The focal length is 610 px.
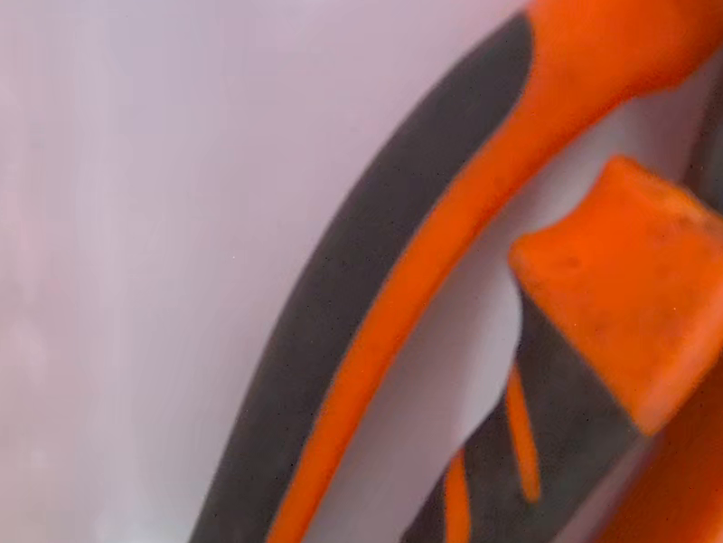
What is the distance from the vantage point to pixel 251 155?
7.6 centimetres

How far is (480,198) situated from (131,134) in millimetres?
42

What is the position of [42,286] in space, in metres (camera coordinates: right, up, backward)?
(-0.039, -0.002, -0.080)

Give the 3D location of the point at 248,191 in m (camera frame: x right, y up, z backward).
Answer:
(-0.013, 0.009, -0.077)

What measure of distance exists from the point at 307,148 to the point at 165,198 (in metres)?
0.018

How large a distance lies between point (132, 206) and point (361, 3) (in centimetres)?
3.5

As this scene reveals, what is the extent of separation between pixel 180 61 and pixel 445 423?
54 mm

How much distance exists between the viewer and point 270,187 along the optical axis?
7.7cm

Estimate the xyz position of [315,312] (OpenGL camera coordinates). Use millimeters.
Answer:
(-5, -4, -67)

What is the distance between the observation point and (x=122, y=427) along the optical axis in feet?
0.283

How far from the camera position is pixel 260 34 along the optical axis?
2.87 inches

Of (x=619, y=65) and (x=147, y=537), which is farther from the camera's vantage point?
(x=147, y=537)

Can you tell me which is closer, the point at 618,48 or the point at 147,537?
the point at 618,48

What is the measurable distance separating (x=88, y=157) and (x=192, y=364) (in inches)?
1.05

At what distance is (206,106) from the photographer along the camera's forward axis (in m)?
0.075

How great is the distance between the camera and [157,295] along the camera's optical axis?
3.20 inches

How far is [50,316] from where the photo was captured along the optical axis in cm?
8.2

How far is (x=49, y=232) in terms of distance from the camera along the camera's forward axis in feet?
0.259

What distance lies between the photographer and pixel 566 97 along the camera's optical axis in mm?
60

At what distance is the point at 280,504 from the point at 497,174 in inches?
1.71
